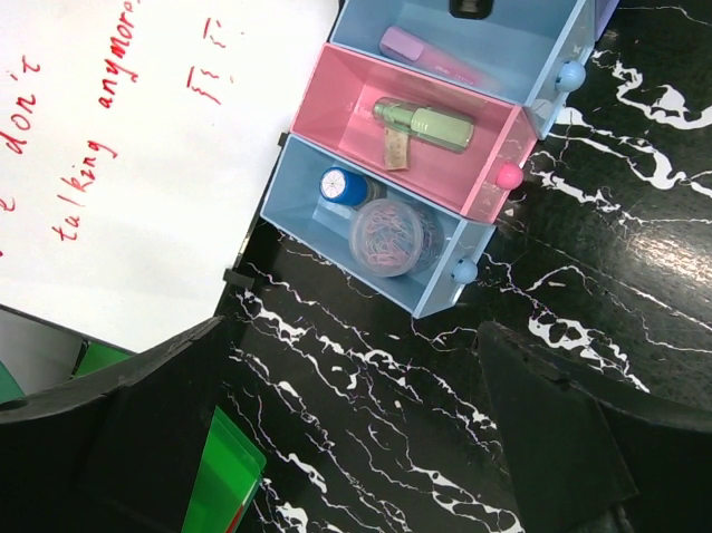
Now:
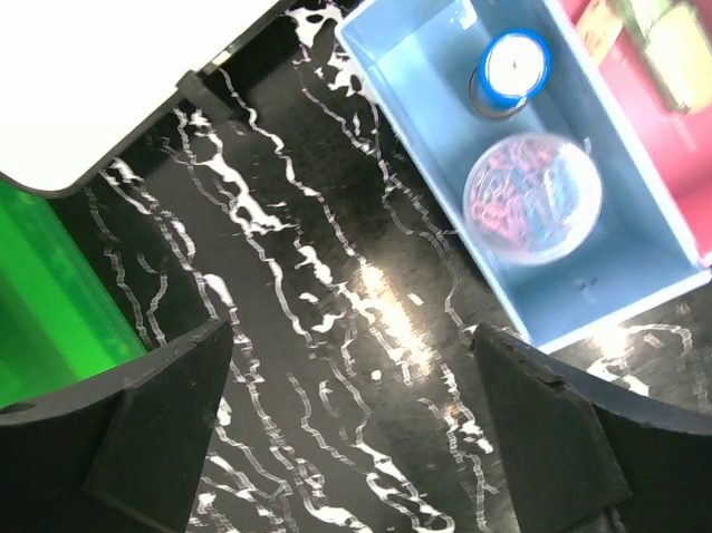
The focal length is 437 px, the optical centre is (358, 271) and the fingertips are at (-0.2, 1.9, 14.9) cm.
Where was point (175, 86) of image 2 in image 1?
[224, 280]
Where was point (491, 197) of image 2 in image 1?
[379, 248]
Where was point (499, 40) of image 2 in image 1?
[322, 178]
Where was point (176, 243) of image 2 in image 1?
[258, 371]
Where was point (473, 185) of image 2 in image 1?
[365, 247]
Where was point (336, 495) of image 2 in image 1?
[418, 525]
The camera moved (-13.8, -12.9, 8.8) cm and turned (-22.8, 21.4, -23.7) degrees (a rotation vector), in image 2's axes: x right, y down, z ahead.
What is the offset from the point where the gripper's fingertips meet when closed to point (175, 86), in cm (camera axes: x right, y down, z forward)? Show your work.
Same point in image 1: (224, 280)
Lens distortion: small
Without the rotation = (224, 280) rotated by (22.8, -21.4, 23.7) degrees = (38, -39)
Disparity in x = 38 - 175 = -137 px
Pixels from centre = 38 - 358 = -320 px
Depth = (focal length * move right - pixels from centre * move ahead) / disparity = (437 * (-13.8) - (-320) * 8.8) / (-137) = (-6030.6 - (-2816)) / (-137) = -3214.6 / (-137) = 23.5 cm
Right of the camera ~ -9.9 cm
Down from the camera ~ -10.1 cm
Offset = (right, down, depth) - fingertips = (-9.9, -10.1, 23.5) - (-0.2, 1.9, 14.9) = (-9.7, -12.0, 8.6) cm
Between the fingers? no
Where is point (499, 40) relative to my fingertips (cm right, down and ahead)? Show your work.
Same point in image 1: (322, 178)
Lens distortion: small
Without the rotation = (322, 178) rotated by (22.8, -21.4, 23.7) degrees = (220, -101)
Disparity in x = 220 - 499 = -279 px
Pixels from centre = 220 - 358 = -138 px
Depth = (focal length * move right - pixels from centre * move ahead) / disparity = (437 * (-13.8) - (-138) * 8.8) / (-279) = (-6030.6 - (-1214.4)) / (-279) = -4816.2 / (-279) = 17.3 cm
Right of the camera ~ 5.6 cm
Down from the camera ~ -9.3 cm
Offset = (right, down, depth) - fingertips = (5.6, -9.3, 17.3) - (-0.2, 1.9, 14.9) = (5.8, -11.2, 2.4) cm
Between the fingers? no
